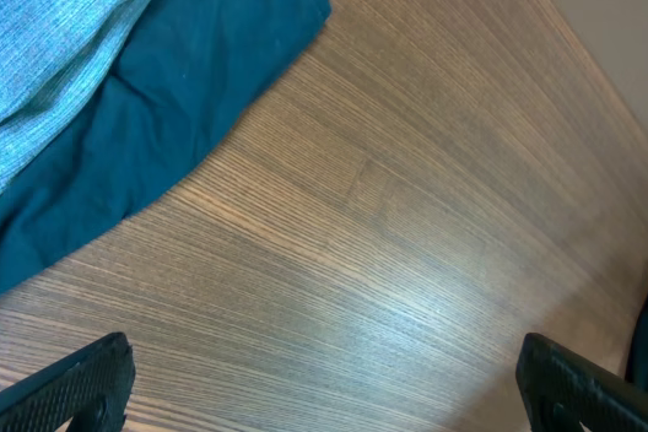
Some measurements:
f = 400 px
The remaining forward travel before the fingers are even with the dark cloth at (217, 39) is 19.2 cm.
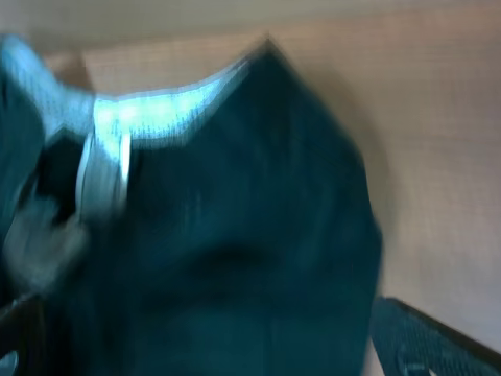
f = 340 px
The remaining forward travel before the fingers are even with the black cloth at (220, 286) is 13.7 cm.
